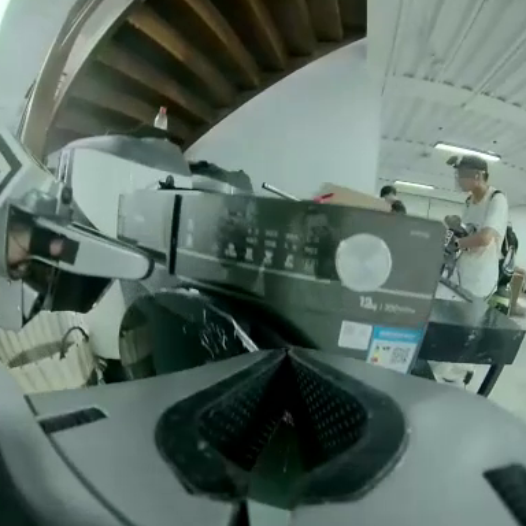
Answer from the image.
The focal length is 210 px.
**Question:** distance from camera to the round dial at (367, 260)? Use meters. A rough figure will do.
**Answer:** 0.23m.

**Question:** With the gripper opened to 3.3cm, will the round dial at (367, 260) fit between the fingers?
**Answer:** No.

